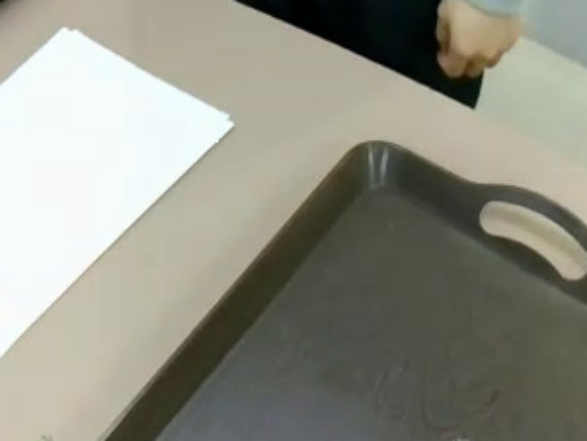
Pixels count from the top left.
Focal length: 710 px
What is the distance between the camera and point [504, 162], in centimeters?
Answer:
It's about 52.5 centimeters away.
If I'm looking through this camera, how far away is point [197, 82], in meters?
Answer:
Roughly 0.590 meters from the viewpoint.
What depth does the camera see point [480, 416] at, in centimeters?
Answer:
It's about 41.7 centimeters away.
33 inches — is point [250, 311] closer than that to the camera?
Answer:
yes
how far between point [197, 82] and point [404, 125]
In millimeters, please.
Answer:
Roughly 179 millimeters.
